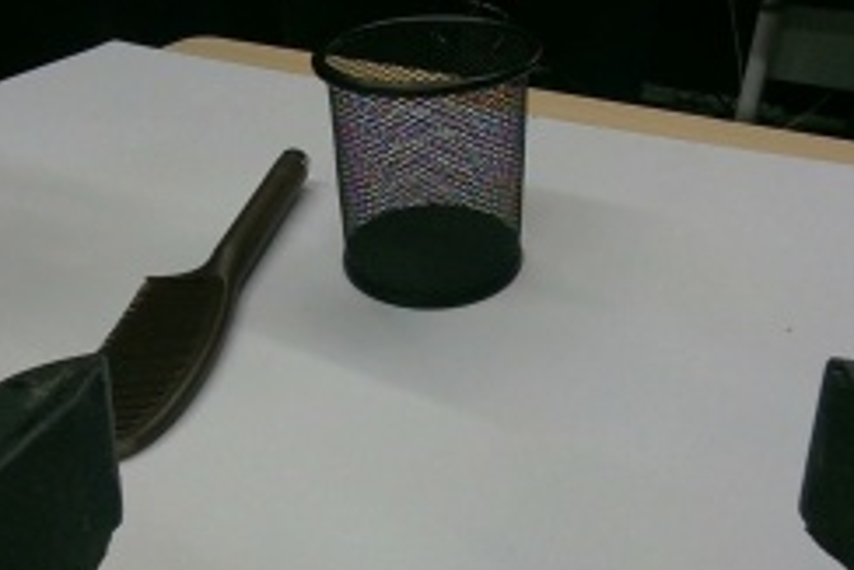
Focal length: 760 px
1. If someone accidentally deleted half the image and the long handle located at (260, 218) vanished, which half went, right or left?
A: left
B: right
A
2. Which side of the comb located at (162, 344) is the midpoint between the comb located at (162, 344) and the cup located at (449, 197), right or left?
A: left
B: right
B
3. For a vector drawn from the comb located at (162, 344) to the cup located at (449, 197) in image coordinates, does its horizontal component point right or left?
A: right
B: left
A
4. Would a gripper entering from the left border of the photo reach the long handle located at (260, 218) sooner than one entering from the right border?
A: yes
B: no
A
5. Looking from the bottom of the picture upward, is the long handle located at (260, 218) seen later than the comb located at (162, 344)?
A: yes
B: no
A
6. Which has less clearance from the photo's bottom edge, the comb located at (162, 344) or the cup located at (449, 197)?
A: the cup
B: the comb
B
